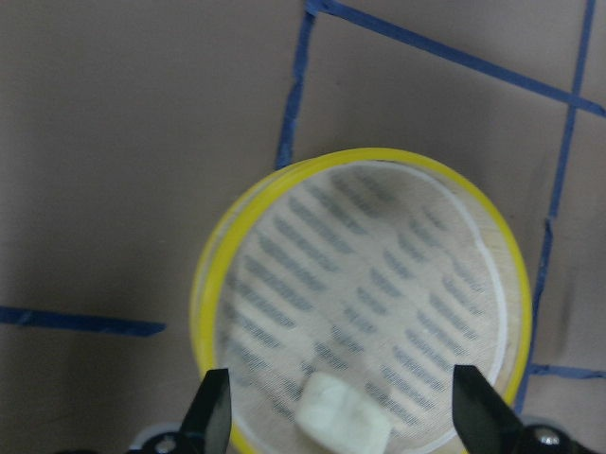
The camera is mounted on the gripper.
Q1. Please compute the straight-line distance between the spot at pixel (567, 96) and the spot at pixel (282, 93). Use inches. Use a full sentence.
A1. Going straight from the spot at pixel (567, 96) to the spot at pixel (282, 93) covers 9.9 inches.

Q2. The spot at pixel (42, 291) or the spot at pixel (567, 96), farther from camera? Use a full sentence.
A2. Between the spot at pixel (567, 96) and the spot at pixel (42, 291), the one that lies farther from the camera is the spot at pixel (567, 96).

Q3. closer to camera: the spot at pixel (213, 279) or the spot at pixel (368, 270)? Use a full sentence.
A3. Of the two, the spot at pixel (213, 279) and the spot at pixel (368, 270), the one nearest the camera is the spot at pixel (213, 279).

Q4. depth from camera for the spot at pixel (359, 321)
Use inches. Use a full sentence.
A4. The camera's distance to the spot at pixel (359, 321) comes out to 11.5 inches.

